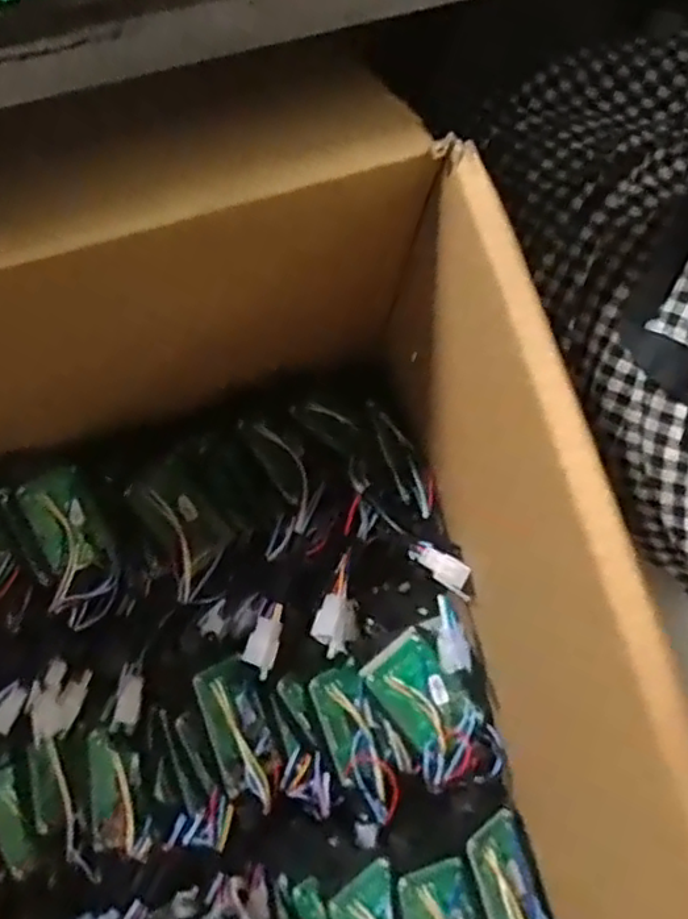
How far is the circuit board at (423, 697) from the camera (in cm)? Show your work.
Opposite edges: (390, 642), (459, 735)
Real span ~ 8.0 cm
Span in the image = sqrt((459 - 390)**2 + (735 - 642)**2) = 116 px
Focal length ~ 770 px
Distance = focal length * real span / span in the image = 770 * 8.0 / 116 = 53.1 cm
